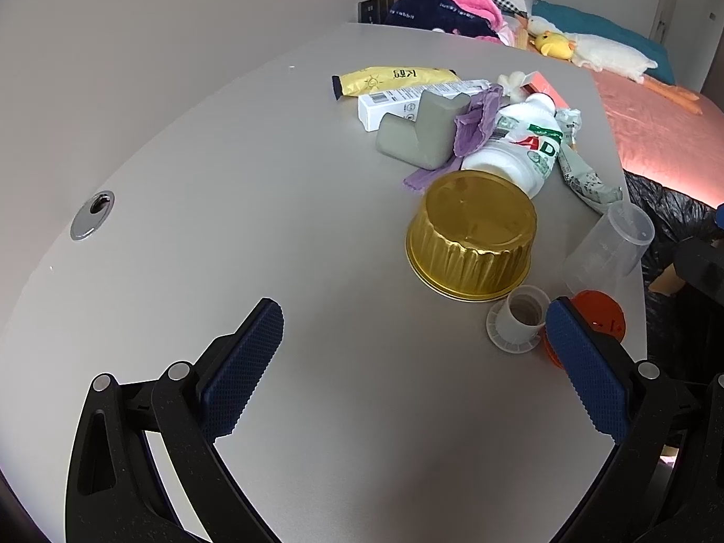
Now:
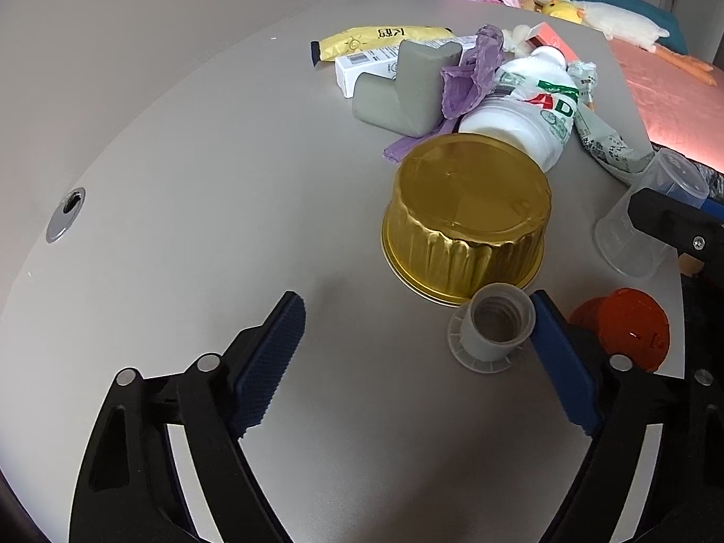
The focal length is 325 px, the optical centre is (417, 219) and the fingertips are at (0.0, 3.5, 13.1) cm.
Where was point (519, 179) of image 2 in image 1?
[511, 206]
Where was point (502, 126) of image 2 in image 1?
[496, 164]
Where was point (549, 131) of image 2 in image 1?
[533, 168]
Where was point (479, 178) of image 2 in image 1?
[482, 205]
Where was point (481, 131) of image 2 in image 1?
[481, 167]
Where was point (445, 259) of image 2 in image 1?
[460, 264]
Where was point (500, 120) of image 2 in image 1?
[495, 158]
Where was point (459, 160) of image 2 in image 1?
[466, 191]
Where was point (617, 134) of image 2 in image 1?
[593, 171]
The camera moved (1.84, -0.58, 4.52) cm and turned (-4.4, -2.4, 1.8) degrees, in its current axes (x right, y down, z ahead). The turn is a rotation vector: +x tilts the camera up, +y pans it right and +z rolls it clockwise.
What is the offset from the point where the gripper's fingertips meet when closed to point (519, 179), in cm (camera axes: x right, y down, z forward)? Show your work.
Same point in image 1: (511, 206)
Lens distortion: small
Without the rotation = (511, 206) rotated by (4.4, 2.4, -1.8) degrees = (526, 177)
Shift in x = 526 - 519 = 7 px, too small to triangulate
Depth by eye: about 13.3 cm
Right of the camera: about 4.4 cm
Down from the camera: about -1.7 cm
Offset = (right, down, depth) - fingertips = (4.4, -1.7, 13.3) - (0.0, 3.5, 13.1) = (4.4, -5.2, 0.2) cm
Between the fingers? no
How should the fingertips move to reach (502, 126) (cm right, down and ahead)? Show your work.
Same point in image 1: (496, 164)
Lens distortion: too large to triangulate
Depth by eye: about 15.2 cm
Right of the camera: about 4.2 cm
Down from the camera: about -4.6 cm
Offset = (right, down, depth) - fingertips = (4.2, -4.6, 15.2) - (0.0, 3.5, 13.1) = (4.2, -8.1, 2.1) cm
Between the fingers? no
